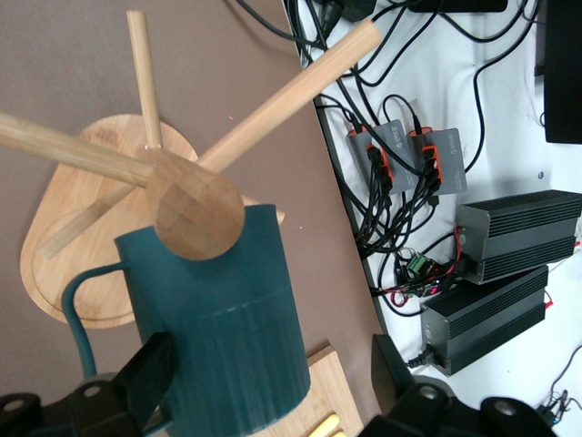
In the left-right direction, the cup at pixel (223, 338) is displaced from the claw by 18 millimeters to the left.
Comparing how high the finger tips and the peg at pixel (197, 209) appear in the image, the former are lower.
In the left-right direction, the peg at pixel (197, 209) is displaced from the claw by 15 millimeters to the left.
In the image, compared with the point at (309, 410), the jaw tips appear higher.
